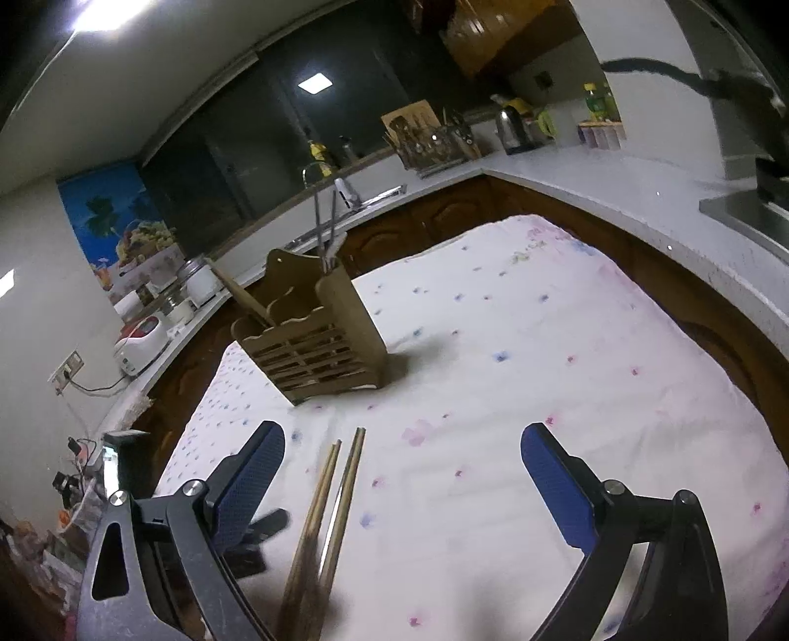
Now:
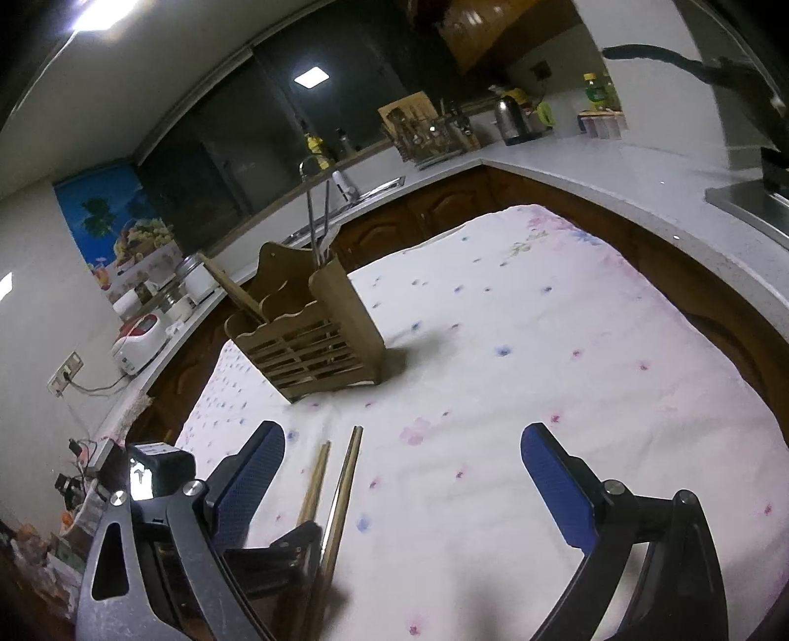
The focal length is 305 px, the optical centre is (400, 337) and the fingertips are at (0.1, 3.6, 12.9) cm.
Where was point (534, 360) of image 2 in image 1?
[533, 365]
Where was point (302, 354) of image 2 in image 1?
[307, 358]
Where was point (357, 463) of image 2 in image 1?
[359, 463]
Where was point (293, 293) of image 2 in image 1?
[298, 298]
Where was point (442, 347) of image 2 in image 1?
[443, 352]
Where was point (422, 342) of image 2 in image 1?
[424, 348]
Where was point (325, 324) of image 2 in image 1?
[329, 329]
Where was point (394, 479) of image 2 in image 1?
[396, 479]
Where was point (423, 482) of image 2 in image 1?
[425, 482]
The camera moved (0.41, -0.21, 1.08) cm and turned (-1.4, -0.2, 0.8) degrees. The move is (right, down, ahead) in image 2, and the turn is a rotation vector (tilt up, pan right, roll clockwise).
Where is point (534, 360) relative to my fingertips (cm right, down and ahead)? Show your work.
In image 1: (533, 365)
Lens distortion: small
With the camera's turn undone = (533, 365) rotated by (1.4, 0.2, -0.8) degrees = (534, 356)
Disparity in y = 356 - 360 = -4 px, too small to triangulate
Estimated depth ~ 25.8 cm
Right of the camera ~ 12.2 cm
Down from the camera ~ 2.1 cm
From the fingertips = (right, down, depth) - fingertips = (12.2, 2.1, 25.8) - (0.1, 3.6, 12.9) = (12.1, -1.5, 12.9) cm
Between the fingers? no
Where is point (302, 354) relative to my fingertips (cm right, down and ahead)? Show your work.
In image 1: (307, 358)
Lens distortion: small
With the camera's turn undone = (307, 358) rotated by (1.4, 0.2, -0.8) degrees = (309, 352)
Disparity in x = 309 - 302 = 7 px, too small to triangulate
Estimated depth ~ 33.1 cm
Right of the camera ~ -11.1 cm
Down from the camera ~ 1.9 cm
From the fingertips = (right, down, depth) - fingertips = (-11.1, 1.9, 33.1) - (0.1, 3.6, 12.9) = (-11.2, -1.7, 20.2) cm
Between the fingers? no
